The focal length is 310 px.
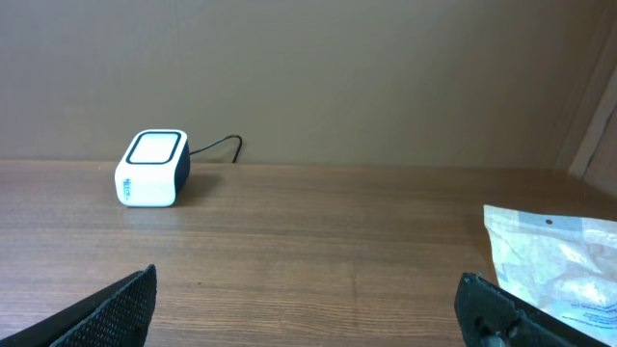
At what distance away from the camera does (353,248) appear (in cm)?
40.1

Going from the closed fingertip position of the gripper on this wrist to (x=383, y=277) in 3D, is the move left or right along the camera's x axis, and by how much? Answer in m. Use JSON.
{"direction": "right", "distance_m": 0.089}

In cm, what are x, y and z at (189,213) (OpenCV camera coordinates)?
(-17.3, 6.1, 46.4)

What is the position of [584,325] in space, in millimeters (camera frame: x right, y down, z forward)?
(261, 143, 291)

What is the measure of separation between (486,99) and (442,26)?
165 mm

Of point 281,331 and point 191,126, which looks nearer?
point 281,331

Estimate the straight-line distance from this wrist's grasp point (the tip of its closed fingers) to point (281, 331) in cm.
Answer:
22.7

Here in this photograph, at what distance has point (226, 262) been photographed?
372mm

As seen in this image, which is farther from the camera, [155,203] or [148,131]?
[148,131]

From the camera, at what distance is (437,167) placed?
0.634m

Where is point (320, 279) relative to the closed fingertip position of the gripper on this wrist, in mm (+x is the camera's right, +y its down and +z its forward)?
(17, 85, 256)

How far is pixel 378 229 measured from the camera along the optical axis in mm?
436

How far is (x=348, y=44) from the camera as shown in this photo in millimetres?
545

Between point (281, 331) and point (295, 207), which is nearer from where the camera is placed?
point (281, 331)

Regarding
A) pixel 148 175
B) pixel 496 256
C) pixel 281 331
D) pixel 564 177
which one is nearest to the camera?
pixel 281 331

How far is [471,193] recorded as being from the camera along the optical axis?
0.539m

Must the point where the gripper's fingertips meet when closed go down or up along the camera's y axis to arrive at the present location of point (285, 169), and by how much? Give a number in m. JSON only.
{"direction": "up", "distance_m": 0.041}

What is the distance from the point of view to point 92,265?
1.181 feet

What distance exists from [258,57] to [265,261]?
0.363m

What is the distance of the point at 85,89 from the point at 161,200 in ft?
0.978

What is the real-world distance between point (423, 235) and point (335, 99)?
0.295 metres

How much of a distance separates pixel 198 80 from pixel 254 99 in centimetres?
10.7

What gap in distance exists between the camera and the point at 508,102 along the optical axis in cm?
58.9

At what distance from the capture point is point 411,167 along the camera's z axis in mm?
631

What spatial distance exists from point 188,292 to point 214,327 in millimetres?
56

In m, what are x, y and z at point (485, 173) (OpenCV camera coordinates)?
(0.355, 0.001, 0.615)

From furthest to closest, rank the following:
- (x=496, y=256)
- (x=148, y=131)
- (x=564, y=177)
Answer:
(x=564, y=177), (x=148, y=131), (x=496, y=256)
